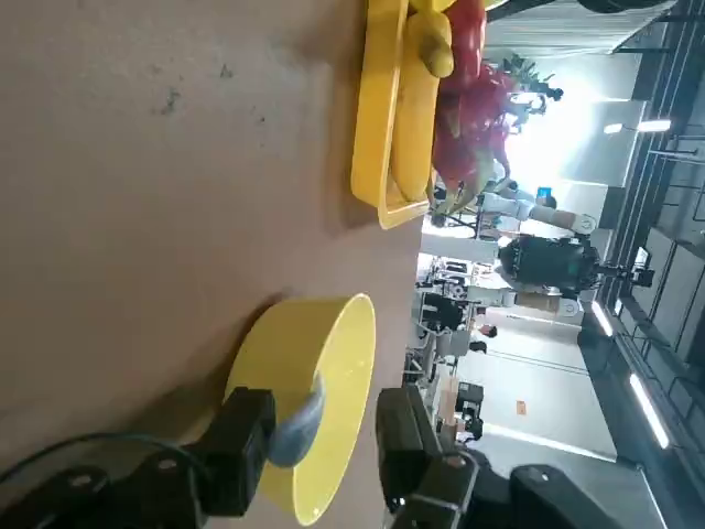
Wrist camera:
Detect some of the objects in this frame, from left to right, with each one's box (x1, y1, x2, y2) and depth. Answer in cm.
yellow bowl: [226, 294, 376, 526], 18.8 cm
yellow banana: [391, 11, 453, 202], 25.6 cm
red bell pepper: [440, 0, 487, 93], 32.9 cm

